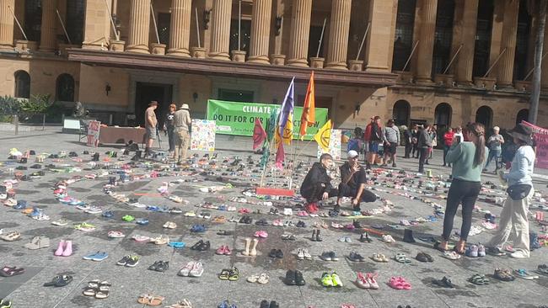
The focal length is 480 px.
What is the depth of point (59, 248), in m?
5.893
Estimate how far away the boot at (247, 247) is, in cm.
645.1
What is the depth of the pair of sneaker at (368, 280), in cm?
556.1
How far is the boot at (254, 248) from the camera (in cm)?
643.0
